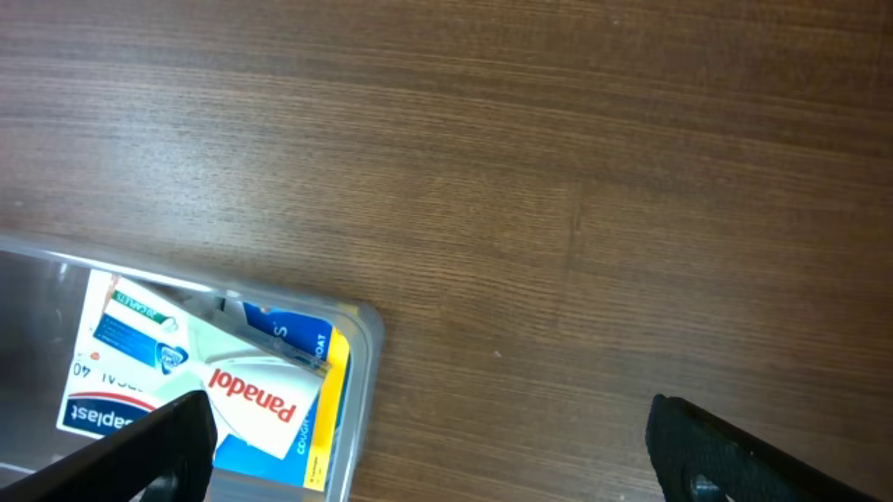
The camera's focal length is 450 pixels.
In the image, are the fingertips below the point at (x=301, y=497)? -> no
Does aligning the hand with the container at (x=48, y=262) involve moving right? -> no
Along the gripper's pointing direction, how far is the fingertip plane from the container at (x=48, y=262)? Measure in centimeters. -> approx. 20.4 centimeters
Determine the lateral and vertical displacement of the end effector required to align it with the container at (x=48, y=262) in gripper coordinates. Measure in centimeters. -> left by 27.4 centimeters, down by 6.6 centimeters
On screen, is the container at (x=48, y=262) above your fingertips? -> yes
